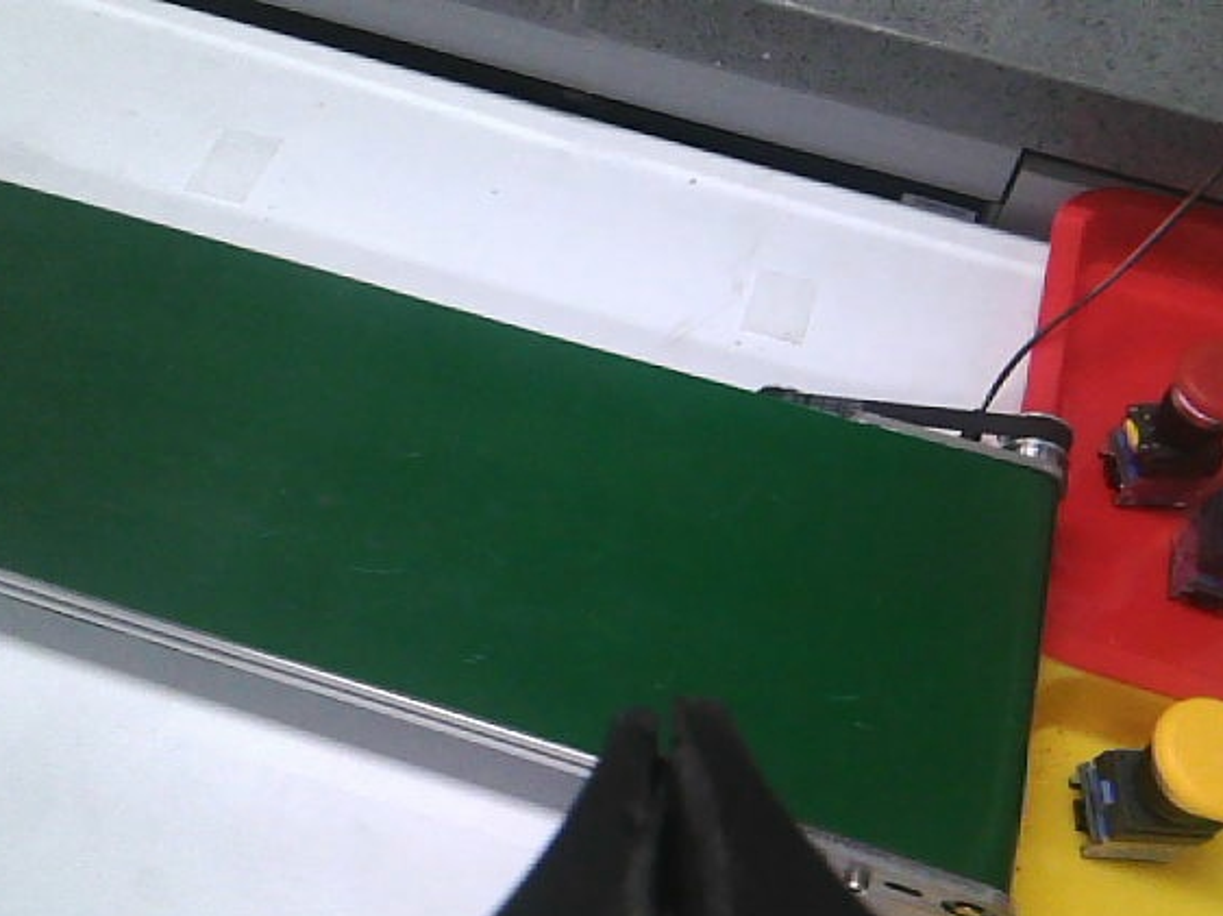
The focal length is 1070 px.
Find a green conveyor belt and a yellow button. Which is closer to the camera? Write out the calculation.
Green conveyor belt: pixel (466, 512), depth ≈ 36.1 cm
Yellow button: pixel (1213, 756), depth ≈ 32.6 cm
Compare the depths: 32.6 < 36.1
Closer: yellow button
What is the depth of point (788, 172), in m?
0.558
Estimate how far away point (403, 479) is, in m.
0.366
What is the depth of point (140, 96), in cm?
55.4
